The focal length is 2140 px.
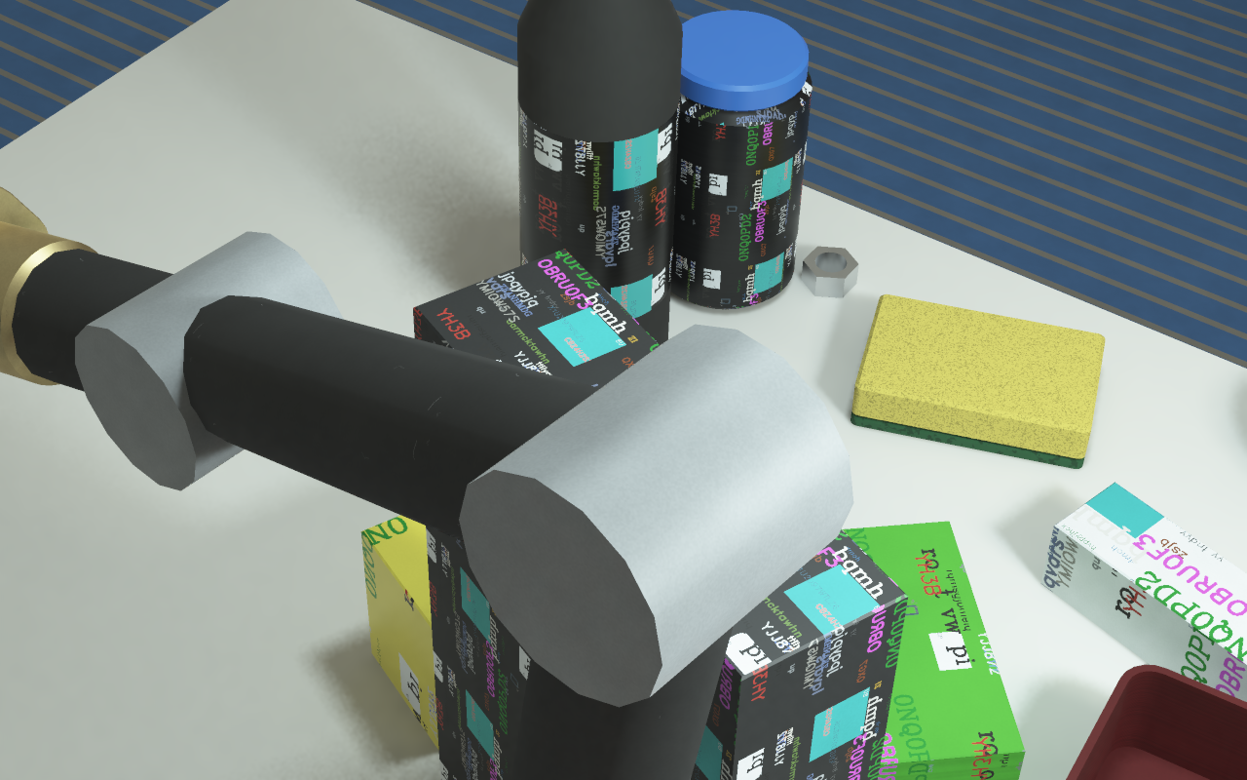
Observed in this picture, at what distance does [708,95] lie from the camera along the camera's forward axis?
103.0 centimetres

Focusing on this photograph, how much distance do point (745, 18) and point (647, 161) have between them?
122mm

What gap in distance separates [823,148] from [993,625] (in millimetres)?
1425

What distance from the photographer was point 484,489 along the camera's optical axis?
0.454 meters

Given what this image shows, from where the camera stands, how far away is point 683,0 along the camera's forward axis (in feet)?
8.375

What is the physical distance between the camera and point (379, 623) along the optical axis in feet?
3.001

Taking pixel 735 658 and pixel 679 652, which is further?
pixel 735 658

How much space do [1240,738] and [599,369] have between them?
0.355m

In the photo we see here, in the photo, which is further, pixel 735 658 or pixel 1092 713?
pixel 1092 713

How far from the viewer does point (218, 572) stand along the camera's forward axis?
3.204 ft

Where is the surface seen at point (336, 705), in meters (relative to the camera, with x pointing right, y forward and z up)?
(-0.124, 0.922, -0.136)

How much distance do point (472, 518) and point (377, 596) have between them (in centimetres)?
44.8

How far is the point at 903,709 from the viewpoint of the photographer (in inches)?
32.80

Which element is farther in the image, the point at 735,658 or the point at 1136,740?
the point at 1136,740

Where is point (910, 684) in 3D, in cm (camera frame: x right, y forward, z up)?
(11.3, 84.2, -11.6)

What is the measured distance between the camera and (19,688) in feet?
3.033

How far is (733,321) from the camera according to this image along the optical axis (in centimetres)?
111.4
